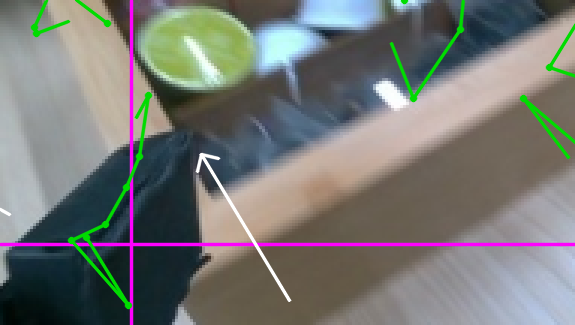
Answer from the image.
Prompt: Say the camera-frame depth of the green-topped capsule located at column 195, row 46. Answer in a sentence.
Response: The camera is separated from the green-topped capsule located at column 195, row 46 by 27.5 cm.

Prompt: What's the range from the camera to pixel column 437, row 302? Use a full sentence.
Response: The distance between the camera and pixel column 437, row 302 comes out to 25.6 cm.

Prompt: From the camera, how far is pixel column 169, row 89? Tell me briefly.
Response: The depth at pixel column 169, row 89 is 26.9 cm.

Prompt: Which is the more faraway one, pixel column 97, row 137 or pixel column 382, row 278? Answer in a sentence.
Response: When pixel column 97, row 137 and pixel column 382, row 278 are compared by camera distance, the farther is pixel column 97, row 137.

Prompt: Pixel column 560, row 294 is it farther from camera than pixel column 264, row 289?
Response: yep

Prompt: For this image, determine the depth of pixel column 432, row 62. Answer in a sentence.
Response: Along the camera's viewing axis, pixel column 432, row 62 is 27.9 cm out.

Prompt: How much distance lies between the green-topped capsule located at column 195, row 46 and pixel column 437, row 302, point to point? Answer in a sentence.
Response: Measured point to point, the green-topped capsule located at column 195, row 46 and pixel column 437, row 302 are 16.1 cm apart.

